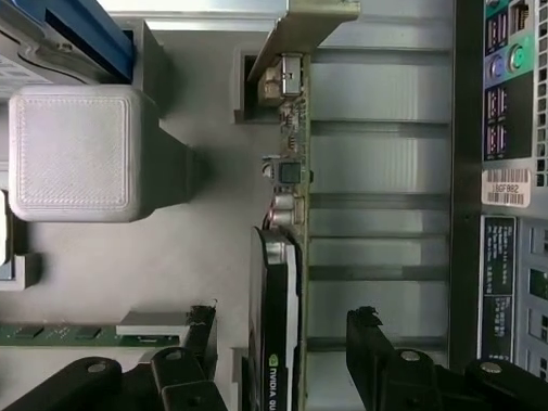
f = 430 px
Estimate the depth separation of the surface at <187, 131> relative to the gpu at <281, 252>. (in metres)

0.069

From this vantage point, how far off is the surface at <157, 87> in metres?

0.205

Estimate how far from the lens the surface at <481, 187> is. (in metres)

0.222

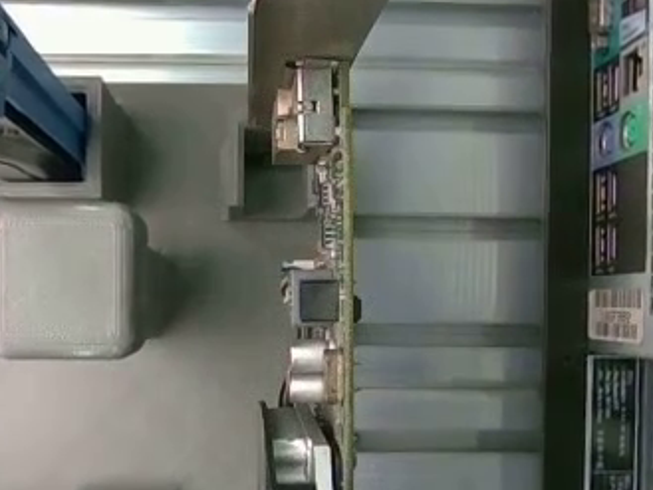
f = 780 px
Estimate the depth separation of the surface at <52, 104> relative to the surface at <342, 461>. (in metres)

0.068

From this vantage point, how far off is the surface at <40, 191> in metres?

0.239

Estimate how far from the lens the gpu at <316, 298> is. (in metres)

0.149

